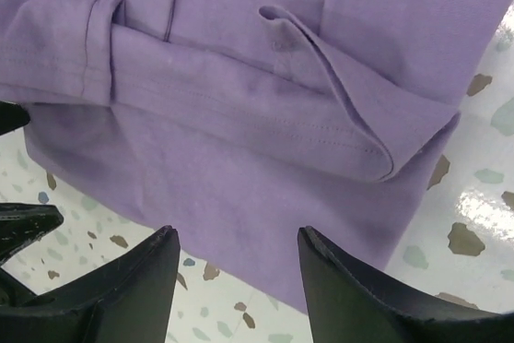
After going 0.1 meters forward, am I still short of the soft lavender-purple cloth t-shirt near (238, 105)?
[A] No
[B] Yes
=> [A] No
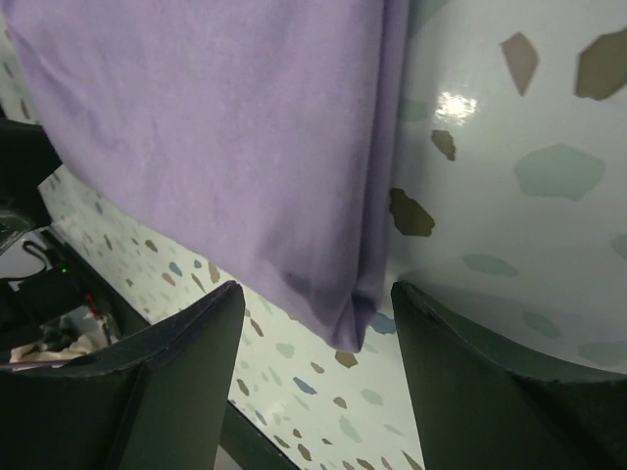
After going 0.07 meters forward, am I still short of the cloth near (231, 121)?
[A] No
[B] Yes
=> [A] No
